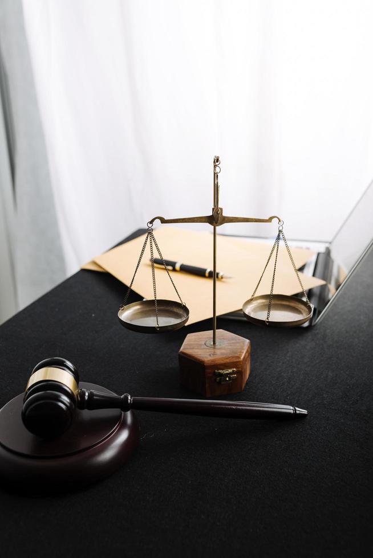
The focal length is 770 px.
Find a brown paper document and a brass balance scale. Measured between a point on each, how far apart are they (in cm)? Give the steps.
Brown paper document: pixel (201, 257), depth ~ 103.3 cm
Brass balance scale: pixel (215, 345), depth ~ 73.0 cm
Offset across the image ~ 9.4 cm
Depth offset = 103.3 - 73.0 = 30.3 cm
Straight-line distance = sqrt(offset across the image**2 + depth offset**2) = sqrt(9.4**2 + 30.3**2) = 31.7 cm
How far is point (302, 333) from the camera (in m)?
0.829
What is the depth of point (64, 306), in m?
0.918
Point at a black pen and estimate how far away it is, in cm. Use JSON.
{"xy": [189, 269], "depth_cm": 96.7}
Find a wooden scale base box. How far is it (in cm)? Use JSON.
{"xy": [214, 363], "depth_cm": 70.6}
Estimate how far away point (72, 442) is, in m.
0.624
